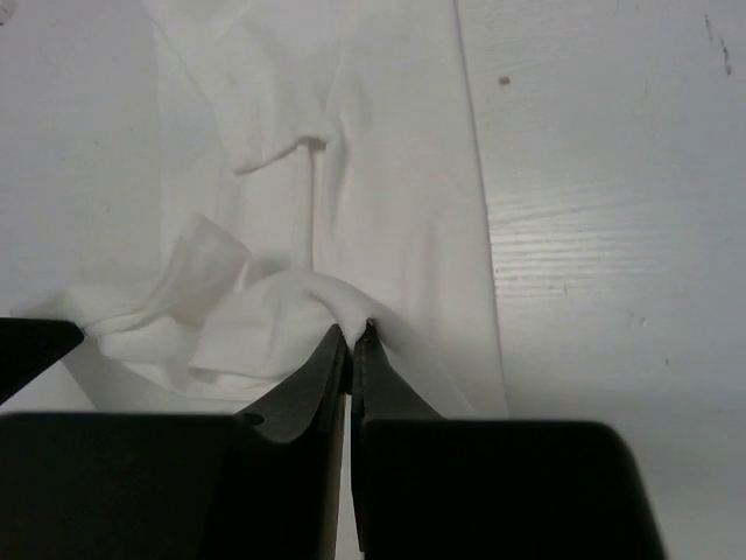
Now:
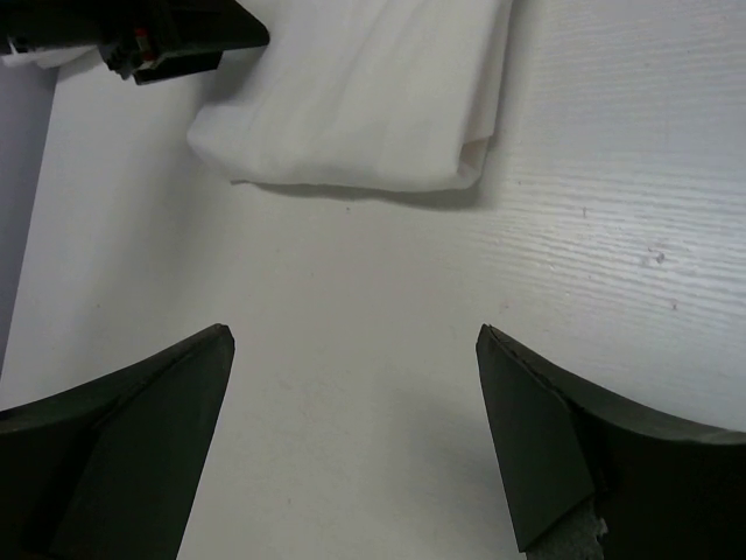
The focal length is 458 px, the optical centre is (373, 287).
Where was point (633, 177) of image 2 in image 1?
[601, 254]
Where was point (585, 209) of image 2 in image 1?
[567, 287]
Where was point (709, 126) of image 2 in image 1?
[650, 205]
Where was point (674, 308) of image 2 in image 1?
[668, 362]
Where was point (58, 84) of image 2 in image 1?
out of view
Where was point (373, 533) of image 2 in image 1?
out of view
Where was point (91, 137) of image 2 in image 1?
out of view
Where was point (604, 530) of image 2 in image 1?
on the gripper
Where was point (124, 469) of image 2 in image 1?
on the gripper
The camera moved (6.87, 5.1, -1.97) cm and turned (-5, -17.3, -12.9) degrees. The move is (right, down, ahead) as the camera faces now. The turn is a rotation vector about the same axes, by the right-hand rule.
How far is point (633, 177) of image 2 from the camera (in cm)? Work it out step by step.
Match in image 1: (601, 254)
Lens distortion: small
Without the rotation = (601, 254) rotated by (5, 17.3, 12.9) degrees = (820, 284)
Disparity in x = 820 − 633 = 187 px
Pixels from centre = 820 − 373 = 447 px
Depth = (focal length × move right − pixels from centre × move ahead) / disparity = (458 × 6.87 − 447 × (-1.97)) / 187 = (3146.46 − (-880.59)) / 187 = 4027.05 / 187 = 21.5 cm
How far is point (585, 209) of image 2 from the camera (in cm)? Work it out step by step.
Match in image 1: (567, 287)
Lens distortion: small
Without the rotation = (567, 287) rotated by (5, 17.3, 12.9) degrees = (758, 313)
Disparity in x = 758 − 585 = 173 px
Pixels from centre = 758 − 373 = 385 px
Depth = (focal length × move right − pixels from centre × move ahead) / disparity = (458 × 6.87 − 385 × (-1.97)) / 173 = (3146.46 − (-758.45)) / 173 = 3904.91 / 173 = 22.6 cm
